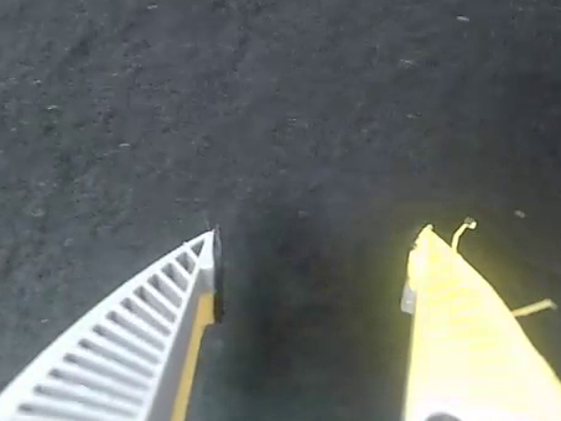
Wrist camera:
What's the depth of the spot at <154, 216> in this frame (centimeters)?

The camera is 14.9 centimeters from the spot at <154, 216>.

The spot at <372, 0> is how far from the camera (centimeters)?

Somewhere near 15.6 centimeters.

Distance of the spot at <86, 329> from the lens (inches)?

It's about 3.7 inches away.

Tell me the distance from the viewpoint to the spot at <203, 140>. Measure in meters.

About 0.151 meters from the camera.

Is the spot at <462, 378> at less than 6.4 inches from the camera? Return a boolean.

True

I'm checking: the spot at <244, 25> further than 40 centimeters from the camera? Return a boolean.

False

